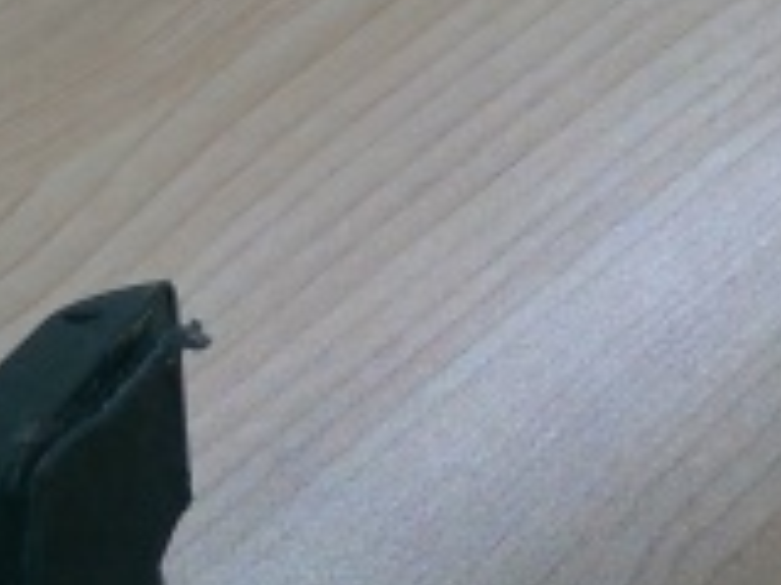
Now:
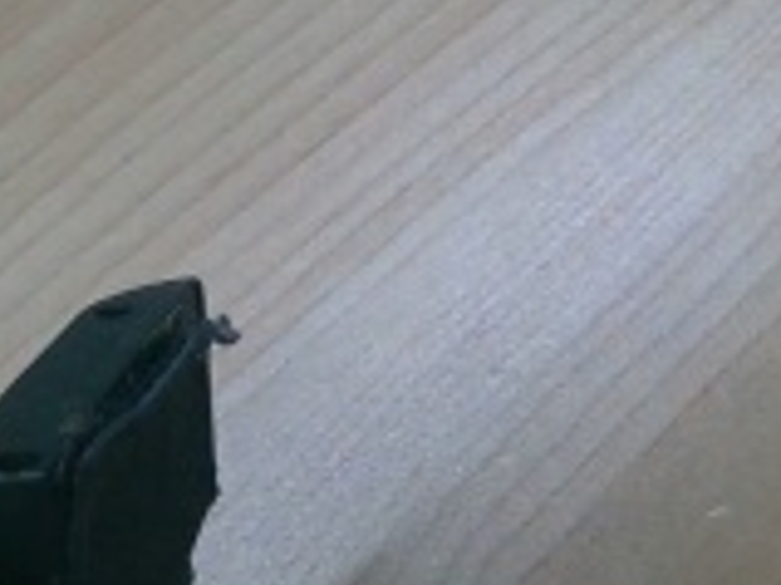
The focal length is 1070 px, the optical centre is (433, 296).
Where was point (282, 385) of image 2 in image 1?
[483, 384]
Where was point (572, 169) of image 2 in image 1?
[755, 193]
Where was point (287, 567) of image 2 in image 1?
[492, 548]
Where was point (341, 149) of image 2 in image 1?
[533, 169]
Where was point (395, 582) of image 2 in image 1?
[595, 566]
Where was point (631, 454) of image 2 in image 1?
out of view
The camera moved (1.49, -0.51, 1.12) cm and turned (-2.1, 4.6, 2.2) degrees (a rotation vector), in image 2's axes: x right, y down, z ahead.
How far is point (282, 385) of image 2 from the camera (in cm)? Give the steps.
Match in image 1: (483, 384)
Lens distortion: small
With the camera's turn undone = (483, 384) rotated by (2.1, -4.6, -2.2) degrees = (400, 344)
Disparity in x = 400 - 282 = 118 px
Pixels from centre = 400 - 433 = -33 px
Depth = (focal length × move right - pixels from centre × move ahead) / disparity = (1070 × 1.49 - (-33) × 1.12) / 118 = (1594.3 - (-36.96)) / 118 = 1631.26 / 118 = 13.8 cm
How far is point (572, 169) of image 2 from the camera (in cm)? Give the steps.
Match in image 1: (755, 193)
Lens distortion: small
With the camera's turn undone = (755, 193) rotated by (2.1, -4.6, -2.2) degrees = (660, 145)
Disparity in x = 660 - 572 = 88 px
Pixels from centre = 660 - 433 = 227 px
Depth = (focal length × move right - pixels from centre × move ahead) / disparity = (1070 × 1.49 - 227 × 1.12) / 88 = (1594.3 - 254.24) / 88 = 1340.06 / 88 = 15.2 cm
